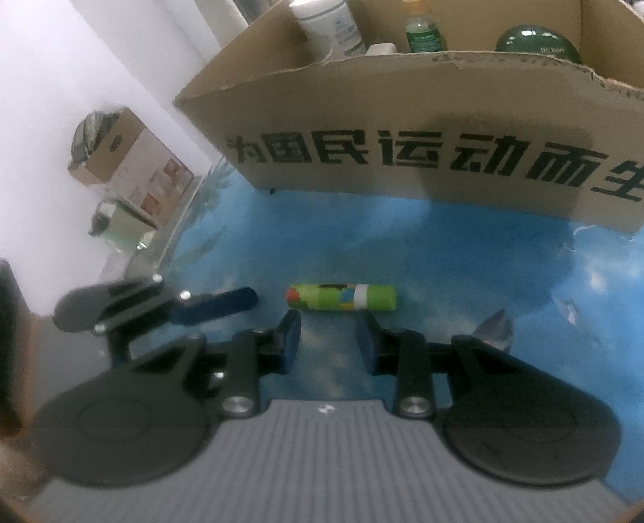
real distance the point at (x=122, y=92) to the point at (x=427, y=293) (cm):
128
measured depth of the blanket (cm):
Blanket not found
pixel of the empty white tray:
Not found
